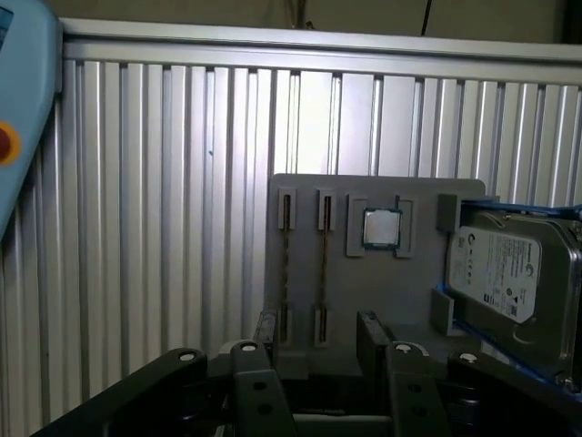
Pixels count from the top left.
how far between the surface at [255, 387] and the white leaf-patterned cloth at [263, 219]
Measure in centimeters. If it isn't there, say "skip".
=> skip
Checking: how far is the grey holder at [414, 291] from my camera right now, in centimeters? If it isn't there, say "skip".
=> 34.8 cm
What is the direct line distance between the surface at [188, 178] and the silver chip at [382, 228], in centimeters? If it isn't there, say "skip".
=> 18.8 cm
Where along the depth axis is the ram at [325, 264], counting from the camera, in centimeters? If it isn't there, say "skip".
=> 34.0 cm
